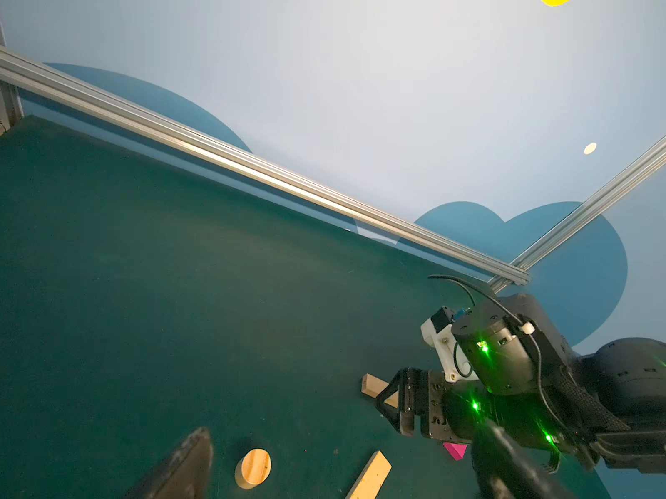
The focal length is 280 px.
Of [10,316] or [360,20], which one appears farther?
[360,20]

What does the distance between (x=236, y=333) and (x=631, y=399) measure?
0.388 m

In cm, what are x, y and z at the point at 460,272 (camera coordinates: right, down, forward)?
(38.2, 6.9, 82.1)

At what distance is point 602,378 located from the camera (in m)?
0.191

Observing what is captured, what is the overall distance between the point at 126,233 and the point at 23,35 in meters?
0.270

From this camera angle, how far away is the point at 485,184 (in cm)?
67.0

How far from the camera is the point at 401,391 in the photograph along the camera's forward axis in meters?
0.289

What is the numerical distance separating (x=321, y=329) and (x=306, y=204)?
0.920 feet

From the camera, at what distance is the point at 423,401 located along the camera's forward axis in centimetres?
27.5

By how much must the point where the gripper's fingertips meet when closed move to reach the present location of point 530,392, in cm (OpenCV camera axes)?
(14.4, 3.9, 10.4)

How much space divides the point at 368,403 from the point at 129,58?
58.5 cm

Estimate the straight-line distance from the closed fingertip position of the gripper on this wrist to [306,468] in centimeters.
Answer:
28.7

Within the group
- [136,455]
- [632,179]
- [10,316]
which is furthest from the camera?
[632,179]

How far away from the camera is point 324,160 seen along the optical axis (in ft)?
1.906

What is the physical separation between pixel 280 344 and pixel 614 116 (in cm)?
79.6

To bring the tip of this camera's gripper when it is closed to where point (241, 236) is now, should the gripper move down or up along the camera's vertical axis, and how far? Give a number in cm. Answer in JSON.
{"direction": "up", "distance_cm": 7.7}

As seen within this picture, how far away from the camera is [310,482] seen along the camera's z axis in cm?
30.1

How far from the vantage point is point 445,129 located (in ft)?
1.870

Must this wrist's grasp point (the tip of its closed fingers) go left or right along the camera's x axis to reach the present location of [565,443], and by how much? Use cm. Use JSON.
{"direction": "right", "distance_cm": 16.5}

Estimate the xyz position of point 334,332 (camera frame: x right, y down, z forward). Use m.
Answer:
(0.002, 0.131, 0.454)

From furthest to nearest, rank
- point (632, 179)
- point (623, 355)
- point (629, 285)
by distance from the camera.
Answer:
point (632, 179) → point (629, 285) → point (623, 355)

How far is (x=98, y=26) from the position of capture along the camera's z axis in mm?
413

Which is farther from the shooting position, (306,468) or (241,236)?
(241,236)

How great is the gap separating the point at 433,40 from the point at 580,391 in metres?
0.496

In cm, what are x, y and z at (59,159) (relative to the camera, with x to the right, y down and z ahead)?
(-39.1, -11.9, 42.7)

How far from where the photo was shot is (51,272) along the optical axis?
0.324 meters

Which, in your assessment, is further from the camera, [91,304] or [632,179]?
[632,179]
